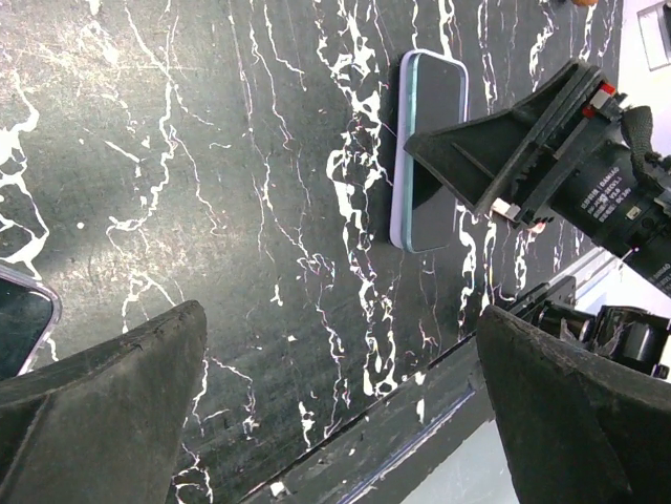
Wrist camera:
What is the Euclidean distance between point column 389, row 145 and point column 332, row 180?
Options: 9.3 centimetres | 6.1 centimetres
Answer:
6.1 centimetres
Estimate the real-world distance between point column 41, row 405 and point column 363, row 240.
Options: 28.4 centimetres | 16.6 centimetres
Answer:
28.4 centimetres
So how far is point column 582, row 276 from point column 396, row 238?
Options: 42.4 centimetres | 83.7 centimetres
Answer:
42.4 centimetres
Point column 582, row 276: how much farther than point column 111, row 121?
Options: 19.3 centimetres | 42.5 centimetres | 93.3 centimetres
Answer:
42.5 centimetres
What is the depth value of point column 396, row 238?
Options: 35.9 centimetres | 23.2 centimetres
Answer:
35.9 centimetres
I'm checking: point column 41, row 405 further than 5 centimetres from the camera?
Options: No | Yes
Answer:
Yes
If I'm looking through this camera, how far away is point column 363, row 240?
Options: 58.1 centimetres | 165.5 centimetres | 34.4 centimetres | 98.1 centimetres
Answer:
34.4 centimetres
Looking at this photo, what's the depth of point column 389, row 145?
Options: 55.9 centimetres | 13.2 centimetres | 21.4 centimetres | 34.6 centimetres
Answer:
34.6 centimetres
